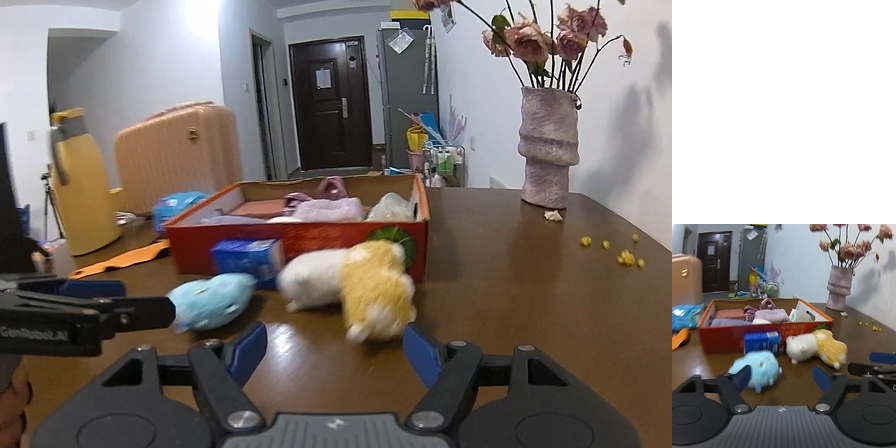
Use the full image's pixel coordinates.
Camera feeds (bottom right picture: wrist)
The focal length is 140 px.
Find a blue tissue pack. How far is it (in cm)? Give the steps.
Position in the image: (762, 342)
Edge pixels: (743, 341), (780, 343)
Apparent size = sqrt((780 - 743)^2 + (343 - 341)^2) = 37 px
True size: about 7.4 cm
Distance from the camera = focal length * true size / apparent size = 140 * 7.4 / 37 = 28.0 cm
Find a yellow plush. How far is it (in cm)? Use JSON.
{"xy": [831, 348], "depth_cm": 26.8}
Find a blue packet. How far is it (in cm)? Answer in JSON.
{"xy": [682, 317], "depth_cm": 34.3}
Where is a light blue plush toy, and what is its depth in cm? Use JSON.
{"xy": [761, 369], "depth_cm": 21.0}
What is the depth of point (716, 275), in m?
3.831
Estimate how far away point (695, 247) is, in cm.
307.1
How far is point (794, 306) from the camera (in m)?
0.525
